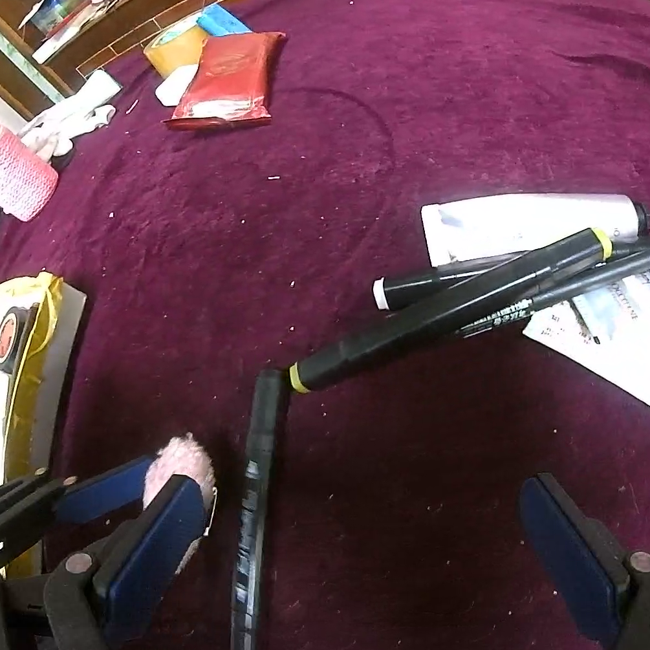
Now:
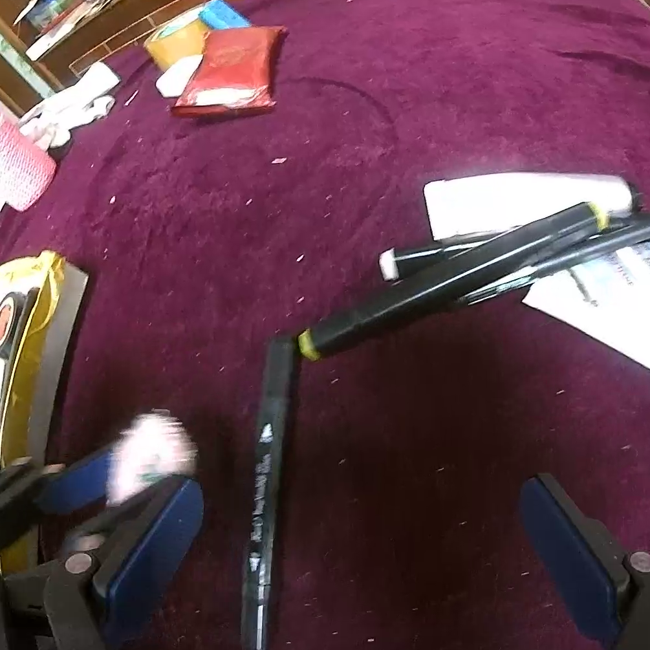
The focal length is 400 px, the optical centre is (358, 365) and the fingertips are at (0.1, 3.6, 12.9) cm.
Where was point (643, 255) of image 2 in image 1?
out of view
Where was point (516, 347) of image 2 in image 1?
[512, 382]
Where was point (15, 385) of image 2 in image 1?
[16, 405]
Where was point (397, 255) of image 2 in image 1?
[390, 284]
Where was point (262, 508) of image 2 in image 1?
[248, 543]
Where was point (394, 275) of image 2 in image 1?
[387, 306]
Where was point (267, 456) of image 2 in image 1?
[253, 493]
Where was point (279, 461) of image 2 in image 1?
[266, 497]
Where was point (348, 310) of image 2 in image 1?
[338, 342]
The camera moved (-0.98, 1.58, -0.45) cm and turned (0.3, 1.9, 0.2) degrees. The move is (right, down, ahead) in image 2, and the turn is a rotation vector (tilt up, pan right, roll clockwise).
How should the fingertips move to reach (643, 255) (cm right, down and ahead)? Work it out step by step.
In image 1: out of view, so can't triangulate
Depth ≈ 14.2 cm
Right of the camera ≈ 12.9 cm
Down from the camera ≈ -4.9 cm
Offset = (right, down, depth) - fingertips = (12.9, -4.9, 14.2) - (0.1, 3.6, 12.9) = (12.8, -8.5, 1.3) cm
If I closed now, would that point be between the fingertips? no
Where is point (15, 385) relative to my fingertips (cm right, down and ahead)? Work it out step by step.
In image 1: (16, 405)
Lens distortion: too large to triangulate
Depth ≈ 17.9 cm
Right of the camera ≈ -21.3 cm
Down from the camera ≈ 1.2 cm
Offset = (right, down, depth) - fingertips = (-21.3, 1.2, 17.9) - (0.1, 3.6, 12.9) = (-21.4, -2.4, 5.0) cm
If I closed now, would that point be between the fingertips? no
